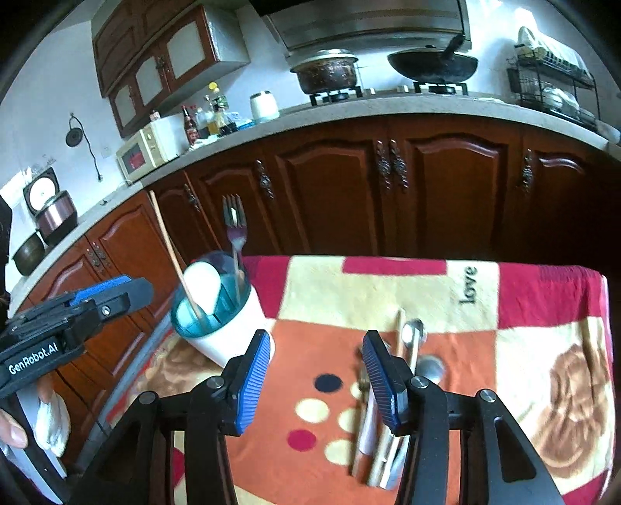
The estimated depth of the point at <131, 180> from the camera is 1195 millimeters.
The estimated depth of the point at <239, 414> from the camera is 70 millimeters.
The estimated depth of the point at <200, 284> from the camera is 303 millimeters.
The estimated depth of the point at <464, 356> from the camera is 252 millimeters.
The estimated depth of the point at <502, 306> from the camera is 257 millimeters.
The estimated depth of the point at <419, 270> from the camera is 324 millimeters.
